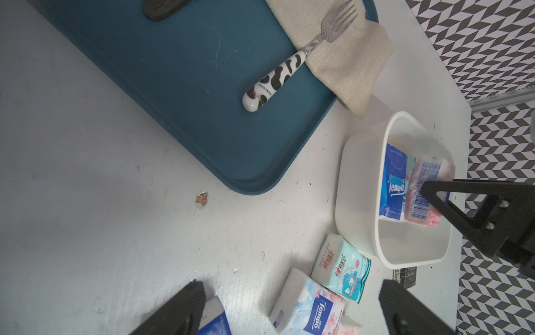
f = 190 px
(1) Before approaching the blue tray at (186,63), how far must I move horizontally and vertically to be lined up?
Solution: Relative to where the gripper currently aims, the blue tray lies 0.071 metres to the left and 0.096 metres up.
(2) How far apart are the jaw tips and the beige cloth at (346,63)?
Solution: The beige cloth sits 0.230 metres from the gripper's fingertips.
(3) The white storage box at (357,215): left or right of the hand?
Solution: Relative to the gripper, the white storage box is on the right.
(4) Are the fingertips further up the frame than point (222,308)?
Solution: Yes.
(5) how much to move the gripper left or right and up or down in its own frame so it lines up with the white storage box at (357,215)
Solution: The alignment correction needed for the white storage box at (357,215) in the tool frame is 0.086 metres to the right and 0.042 metres down.
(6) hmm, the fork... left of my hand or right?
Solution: The fork lies to the gripper's right.
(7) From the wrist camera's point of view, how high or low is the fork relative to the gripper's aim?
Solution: The up/down move of the end effector in its own frame that lines it up with the fork is 0.140 metres up.
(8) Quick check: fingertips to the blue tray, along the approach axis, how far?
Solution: Moving straight along its axis, the tool tip reaches the level of the blue tray after 0.102 metres.
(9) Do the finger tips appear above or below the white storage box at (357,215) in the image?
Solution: The finger tips appear below the white storage box at (357,215) in the image.
